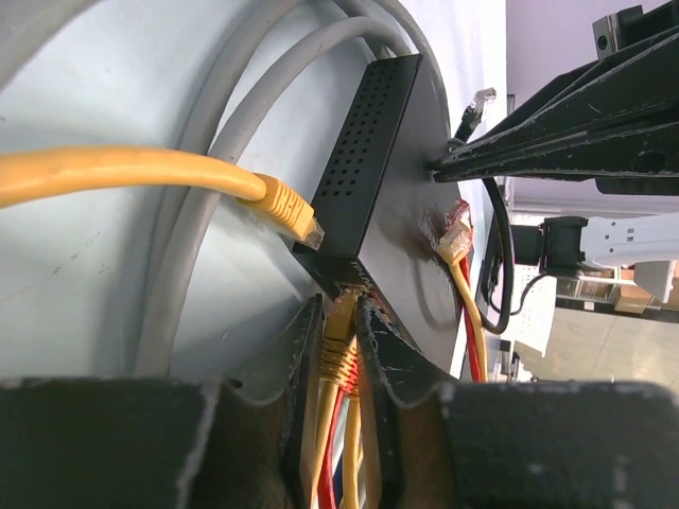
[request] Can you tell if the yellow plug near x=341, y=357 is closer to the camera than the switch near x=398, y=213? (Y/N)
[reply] Y
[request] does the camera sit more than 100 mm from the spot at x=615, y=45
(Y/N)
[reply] Y
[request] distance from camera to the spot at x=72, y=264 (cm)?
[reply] Maybe 8.8 cm.
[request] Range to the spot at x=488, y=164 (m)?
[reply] That's 0.188 m.
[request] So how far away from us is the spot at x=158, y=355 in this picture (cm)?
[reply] Maybe 9.9 cm.
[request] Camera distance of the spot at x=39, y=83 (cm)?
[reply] About 8.0 cm.
